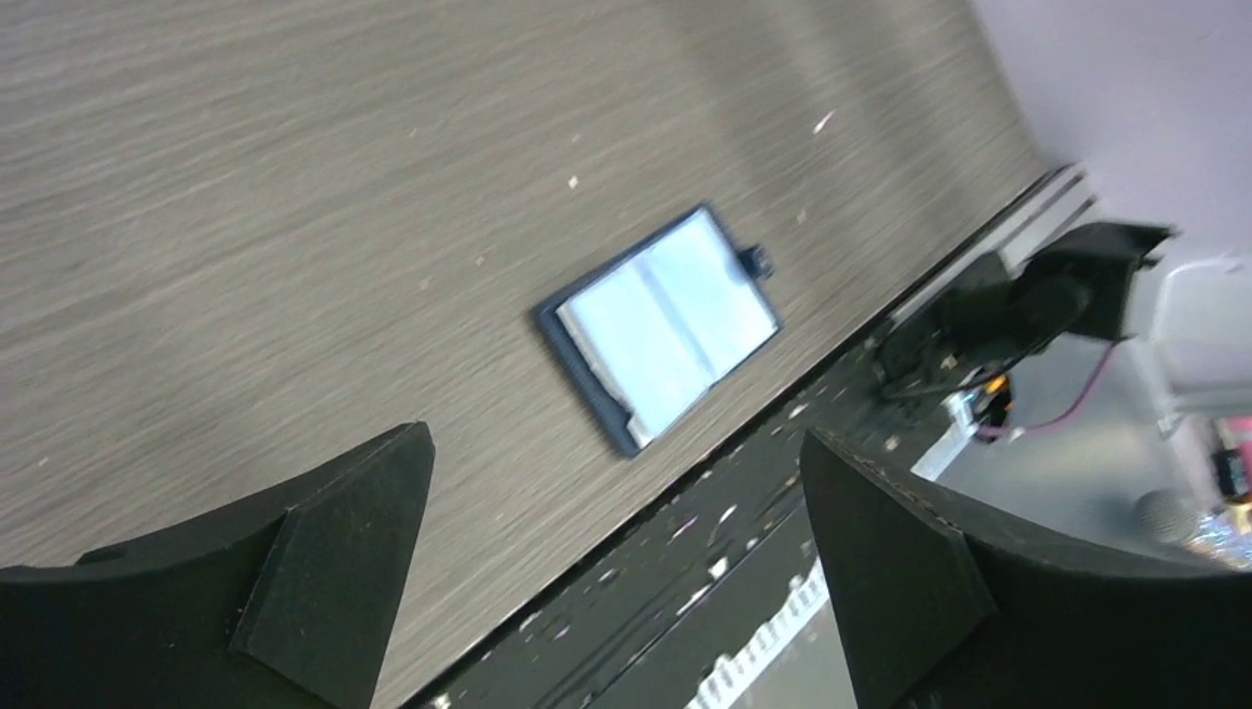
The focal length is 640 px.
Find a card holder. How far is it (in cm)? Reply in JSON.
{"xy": [665, 327], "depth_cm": 39.3}
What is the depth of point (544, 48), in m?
0.39
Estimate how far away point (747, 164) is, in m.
0.46
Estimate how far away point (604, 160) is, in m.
0.40
